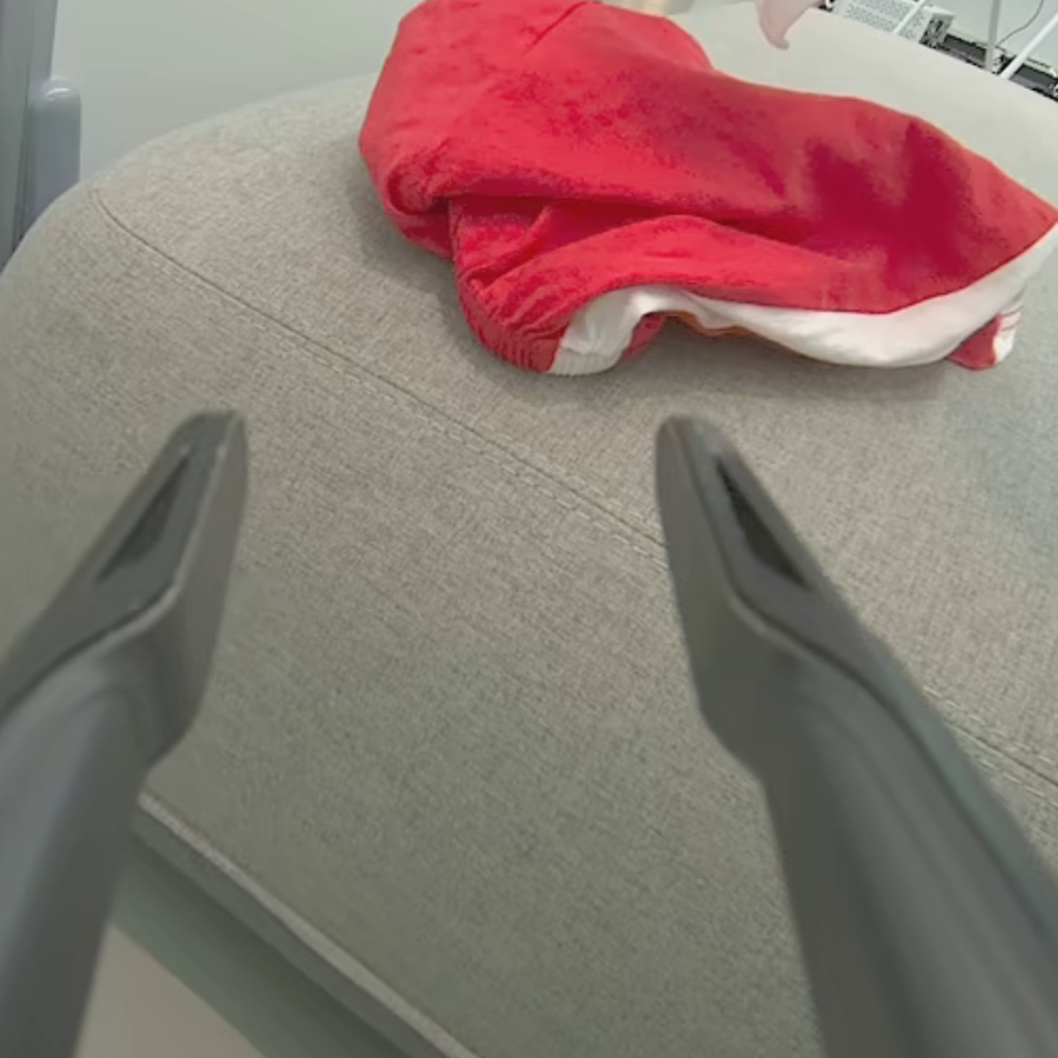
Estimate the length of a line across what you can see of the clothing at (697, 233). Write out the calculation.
Physical size ≈ 24.6 cm
Opposite edges: (370, 105), (1003, 354)
Size in the image = √((1003 − 370)² + (354 − 105)²) = 680 px
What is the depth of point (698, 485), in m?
0.094
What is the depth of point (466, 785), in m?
0.314
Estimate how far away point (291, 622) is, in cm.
33.0
